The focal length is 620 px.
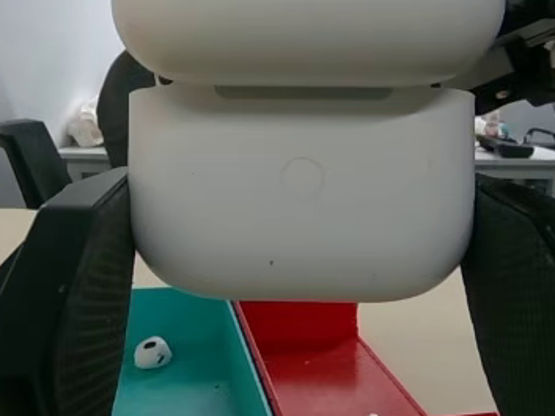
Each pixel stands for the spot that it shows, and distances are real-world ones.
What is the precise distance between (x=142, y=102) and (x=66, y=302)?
0.037m

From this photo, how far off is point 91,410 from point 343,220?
1.57 inches

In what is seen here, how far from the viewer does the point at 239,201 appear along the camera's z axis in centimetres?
8.7

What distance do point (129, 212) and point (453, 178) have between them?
0.048m

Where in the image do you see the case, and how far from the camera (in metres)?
(302,186), 0.086 metres

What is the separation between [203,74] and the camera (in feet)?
0.267

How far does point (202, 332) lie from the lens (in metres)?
0.336

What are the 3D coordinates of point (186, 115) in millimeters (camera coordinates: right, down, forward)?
(-13, -13, 87)

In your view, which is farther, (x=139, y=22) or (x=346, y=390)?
(x=346, y=390)

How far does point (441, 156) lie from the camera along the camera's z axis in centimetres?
8.6

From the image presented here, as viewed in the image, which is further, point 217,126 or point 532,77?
point 532,77

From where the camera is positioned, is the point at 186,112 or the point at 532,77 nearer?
the point at 186,112

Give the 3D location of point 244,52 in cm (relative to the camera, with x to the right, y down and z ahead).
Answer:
(-0.4, -2.0, 7.7)

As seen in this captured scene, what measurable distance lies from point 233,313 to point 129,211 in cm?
22.6

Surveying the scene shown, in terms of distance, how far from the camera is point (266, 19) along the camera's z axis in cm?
7.4

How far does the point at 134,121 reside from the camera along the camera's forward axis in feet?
0.302

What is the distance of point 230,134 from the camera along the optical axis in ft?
0.282

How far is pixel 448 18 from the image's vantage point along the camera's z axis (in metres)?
0.074
